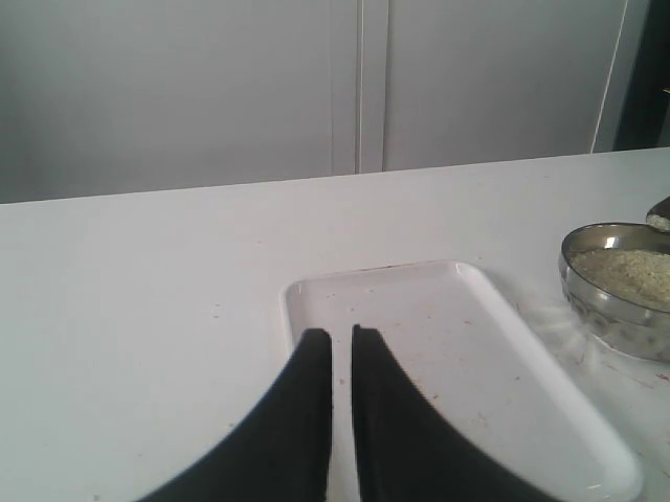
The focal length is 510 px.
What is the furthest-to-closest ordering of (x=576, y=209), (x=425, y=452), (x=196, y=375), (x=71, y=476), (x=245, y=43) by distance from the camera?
(x=245, y=43) → (x=576, y=209) → (x=196, y=375) → (x=71, y=476) → (x=425, y=452)

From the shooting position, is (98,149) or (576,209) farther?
(98,149)

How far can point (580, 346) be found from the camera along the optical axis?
1.403 ft

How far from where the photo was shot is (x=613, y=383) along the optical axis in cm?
39.3

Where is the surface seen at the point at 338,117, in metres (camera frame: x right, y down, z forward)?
(0.010, -0.200, 0.933)

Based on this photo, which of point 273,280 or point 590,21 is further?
point 590,21

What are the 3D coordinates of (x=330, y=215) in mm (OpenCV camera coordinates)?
(-3, -15, 643)

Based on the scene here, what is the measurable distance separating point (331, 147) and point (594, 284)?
61.7 centimetres

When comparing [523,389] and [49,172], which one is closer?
[523,389]

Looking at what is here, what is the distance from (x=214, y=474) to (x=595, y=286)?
1.353 feet

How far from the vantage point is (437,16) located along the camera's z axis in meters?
0.90

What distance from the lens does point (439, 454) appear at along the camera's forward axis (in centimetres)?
6.6

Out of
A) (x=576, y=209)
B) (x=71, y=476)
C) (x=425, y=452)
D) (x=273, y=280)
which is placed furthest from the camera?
(x=576, y=209)

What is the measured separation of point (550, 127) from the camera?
1.05 meters

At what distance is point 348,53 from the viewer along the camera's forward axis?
88.6 cm

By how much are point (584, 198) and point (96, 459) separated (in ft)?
2.03

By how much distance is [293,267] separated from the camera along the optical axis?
0.54m

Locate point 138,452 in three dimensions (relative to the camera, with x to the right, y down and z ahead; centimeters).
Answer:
(-12.8, 14.8, 34.3)

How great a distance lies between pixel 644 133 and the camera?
106.9 cm

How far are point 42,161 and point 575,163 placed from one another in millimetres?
861

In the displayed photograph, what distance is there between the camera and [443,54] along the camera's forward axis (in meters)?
0.93

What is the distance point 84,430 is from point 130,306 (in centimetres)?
14.0

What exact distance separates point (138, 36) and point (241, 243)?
44.2cm
